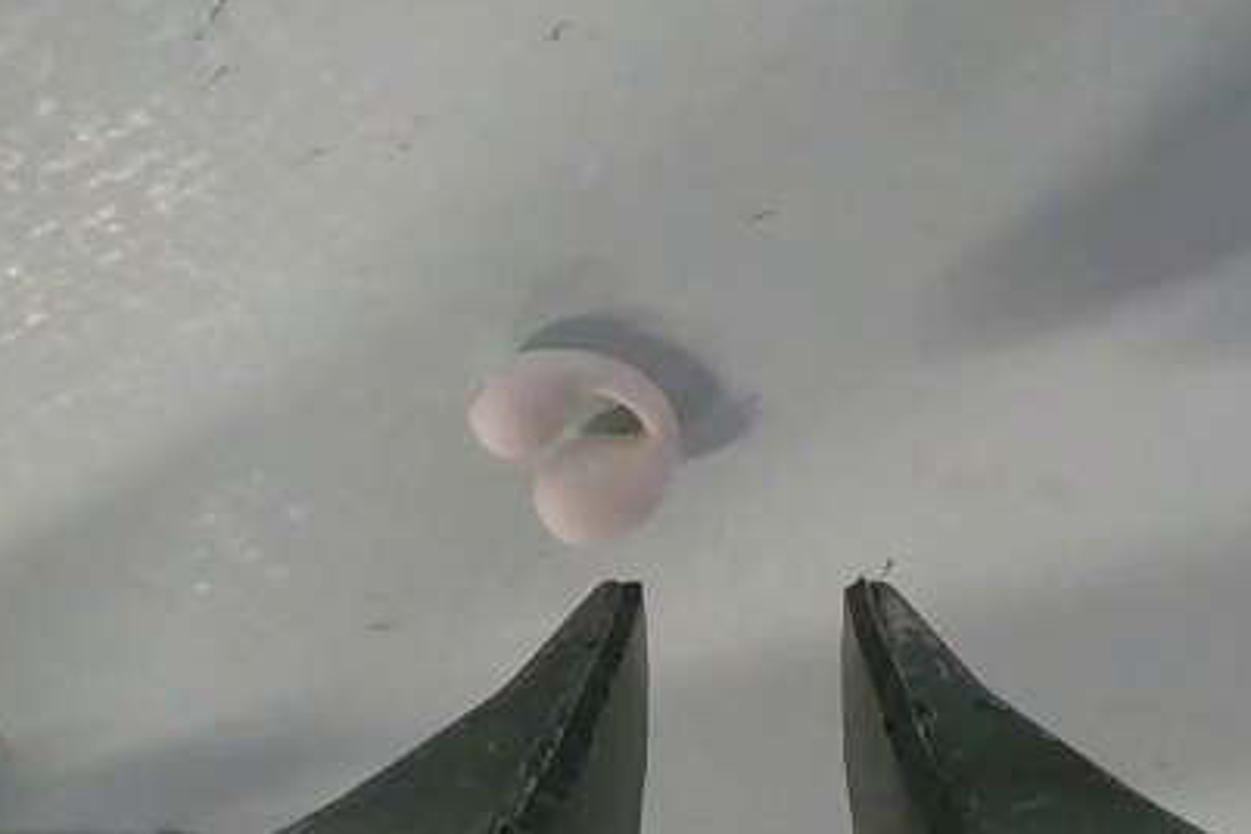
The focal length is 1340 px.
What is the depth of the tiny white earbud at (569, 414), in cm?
18.0
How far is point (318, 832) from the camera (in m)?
0.078
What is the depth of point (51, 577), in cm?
21.6
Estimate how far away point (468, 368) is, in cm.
17.6
